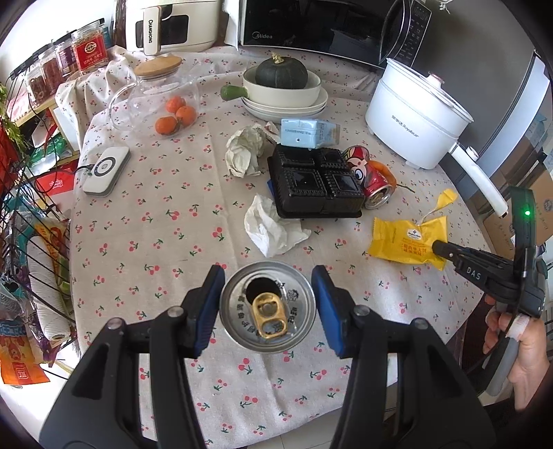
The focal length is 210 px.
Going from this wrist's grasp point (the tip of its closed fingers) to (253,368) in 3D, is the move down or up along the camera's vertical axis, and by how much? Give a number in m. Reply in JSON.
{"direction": "down", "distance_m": 0.114}

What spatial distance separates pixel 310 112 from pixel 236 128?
5.22 inches

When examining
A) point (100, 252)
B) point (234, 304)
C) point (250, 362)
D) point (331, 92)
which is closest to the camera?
point (234, 304)

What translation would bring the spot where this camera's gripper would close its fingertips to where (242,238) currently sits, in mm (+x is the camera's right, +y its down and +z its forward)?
(-29, -11, 115)

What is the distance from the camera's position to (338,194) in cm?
23.2

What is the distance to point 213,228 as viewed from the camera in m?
0.247

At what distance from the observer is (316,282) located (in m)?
0.104

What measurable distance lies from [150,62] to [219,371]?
449 mm

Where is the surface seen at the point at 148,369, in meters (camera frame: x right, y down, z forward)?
(-0.122, 0.156, 0.150)

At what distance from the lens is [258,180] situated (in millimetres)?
294

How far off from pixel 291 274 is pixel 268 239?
4.45 inches

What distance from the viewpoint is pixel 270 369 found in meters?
0.172

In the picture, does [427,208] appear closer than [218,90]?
Yes

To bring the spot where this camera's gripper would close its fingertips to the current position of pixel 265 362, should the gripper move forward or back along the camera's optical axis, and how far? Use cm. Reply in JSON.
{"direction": "forward", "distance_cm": 4.5}

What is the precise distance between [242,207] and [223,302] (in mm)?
180

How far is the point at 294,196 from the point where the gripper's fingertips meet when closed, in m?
0.113

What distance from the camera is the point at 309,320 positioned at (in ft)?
0.306

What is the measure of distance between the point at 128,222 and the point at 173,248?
0.077 meters

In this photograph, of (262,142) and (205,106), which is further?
(205,106)

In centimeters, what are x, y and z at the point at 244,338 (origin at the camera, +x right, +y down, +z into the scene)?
(-1.1, 5.8, 9.0)

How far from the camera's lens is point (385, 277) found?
22.8 centimetres

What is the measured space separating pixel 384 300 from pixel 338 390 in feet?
0.398

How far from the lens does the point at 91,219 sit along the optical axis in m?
0.224

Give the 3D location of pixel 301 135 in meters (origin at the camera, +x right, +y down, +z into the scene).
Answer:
(0.041, -0.099, 0.241)

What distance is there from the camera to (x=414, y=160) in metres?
0.353

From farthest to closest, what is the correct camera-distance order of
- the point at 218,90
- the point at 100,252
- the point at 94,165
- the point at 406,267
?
the point at 218,90 → the point at 94,165 → the point at 406,267 → the point at 100,252
